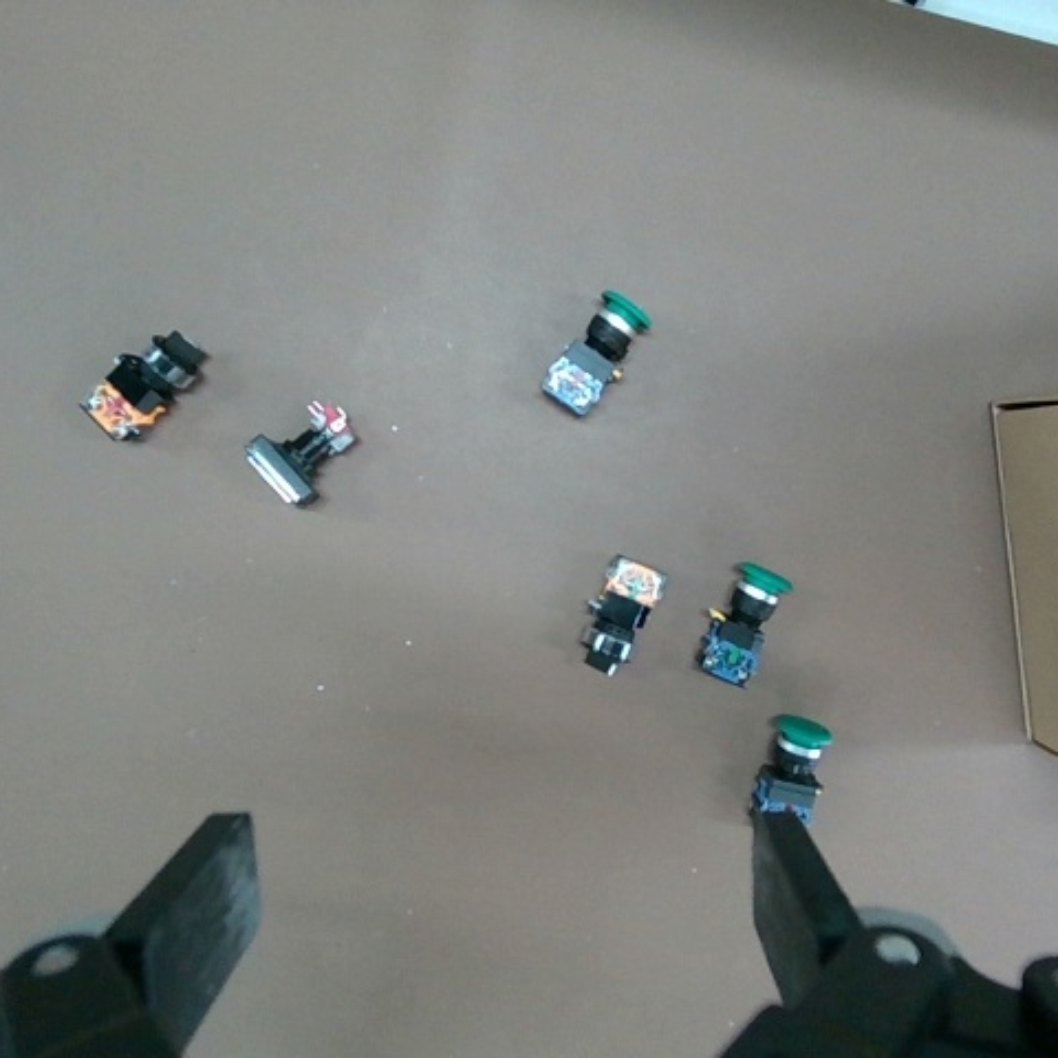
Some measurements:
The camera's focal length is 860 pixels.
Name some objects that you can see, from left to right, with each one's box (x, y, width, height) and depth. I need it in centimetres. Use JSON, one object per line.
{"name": "small toy robot", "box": [82, 331, 123, 110], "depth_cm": 53.9}
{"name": "small toy robot", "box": [247, 401, 110, 106], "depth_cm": 54.4}
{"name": "small toy robot", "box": [542, 291, 108, 126], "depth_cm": 55.2}
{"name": "small toy robot", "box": [582, 555, 84, 122], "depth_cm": 56.4}
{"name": "small toy robot", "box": [701, 562, 93, 126], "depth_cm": 56.8}
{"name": "small toy robot", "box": [749, 714, 84, 113], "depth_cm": 57.2}

